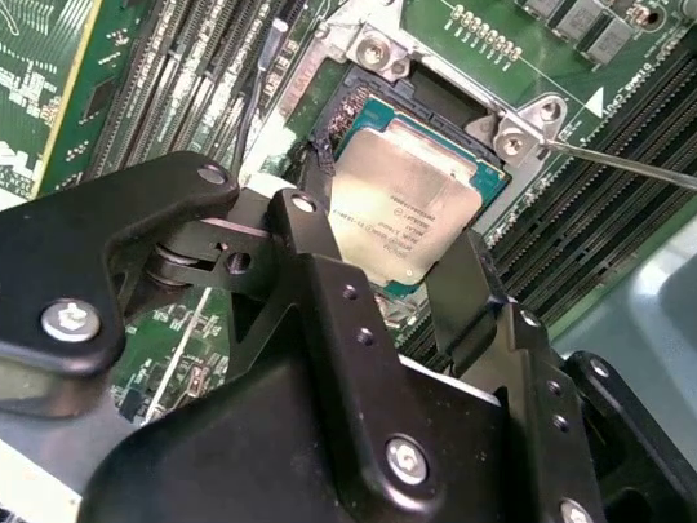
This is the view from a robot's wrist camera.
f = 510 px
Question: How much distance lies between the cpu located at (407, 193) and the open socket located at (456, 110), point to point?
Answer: About 0.027 m.

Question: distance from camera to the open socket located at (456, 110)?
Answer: About 0.143 m.

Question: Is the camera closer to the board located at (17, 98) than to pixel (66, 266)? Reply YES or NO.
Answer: NO.

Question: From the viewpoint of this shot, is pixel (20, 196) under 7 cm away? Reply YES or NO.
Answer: NO.

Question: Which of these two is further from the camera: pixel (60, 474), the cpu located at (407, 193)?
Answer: The cpu located at (407, 193).

